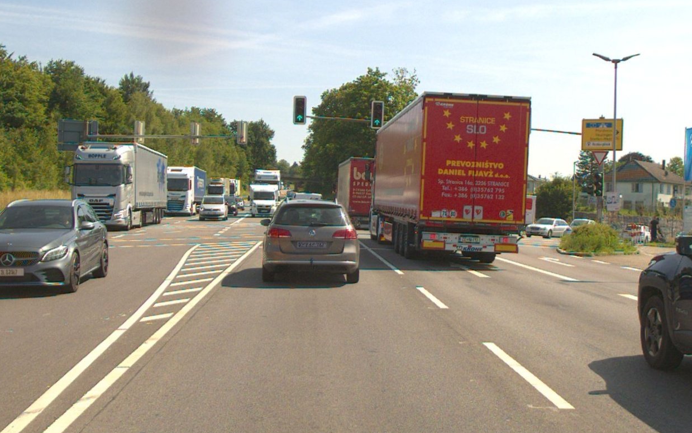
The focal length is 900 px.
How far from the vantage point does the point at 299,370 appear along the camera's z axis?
26.7ft

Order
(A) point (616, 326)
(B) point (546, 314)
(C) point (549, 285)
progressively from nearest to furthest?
(A) point (616, 326) < (B) point (546, 314) < (C) point (549, 285)

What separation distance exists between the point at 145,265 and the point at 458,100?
8155mm

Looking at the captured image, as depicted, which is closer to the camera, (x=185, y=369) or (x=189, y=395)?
(x=189, y=395)

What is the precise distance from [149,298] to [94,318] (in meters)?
2.20

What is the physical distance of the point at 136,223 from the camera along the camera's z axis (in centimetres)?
4399

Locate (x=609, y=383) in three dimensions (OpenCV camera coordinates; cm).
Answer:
(226, 137, 781)

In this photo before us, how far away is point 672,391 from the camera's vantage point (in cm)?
749

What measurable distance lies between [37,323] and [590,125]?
38.0 metres

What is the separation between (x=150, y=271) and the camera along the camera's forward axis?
19231mm

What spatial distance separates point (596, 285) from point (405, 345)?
9.19 meters

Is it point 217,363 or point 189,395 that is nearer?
point 189,395

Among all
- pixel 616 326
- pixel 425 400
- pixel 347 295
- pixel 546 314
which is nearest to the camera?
pixel 425 400

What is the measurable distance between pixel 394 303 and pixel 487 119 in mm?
8908

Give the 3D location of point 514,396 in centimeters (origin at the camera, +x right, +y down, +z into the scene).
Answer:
(133, 135, 715)

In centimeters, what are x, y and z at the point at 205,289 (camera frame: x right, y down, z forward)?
(-233, 115, 1501)

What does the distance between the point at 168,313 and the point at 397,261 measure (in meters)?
11.6

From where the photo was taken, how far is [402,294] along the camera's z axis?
48.0 feet

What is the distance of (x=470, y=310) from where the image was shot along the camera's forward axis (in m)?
12.6

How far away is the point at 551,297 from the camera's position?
14.8m

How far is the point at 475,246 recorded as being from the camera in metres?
21.4

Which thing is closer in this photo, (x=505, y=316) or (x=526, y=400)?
(x=526, y=400)

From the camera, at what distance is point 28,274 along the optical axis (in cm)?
1465
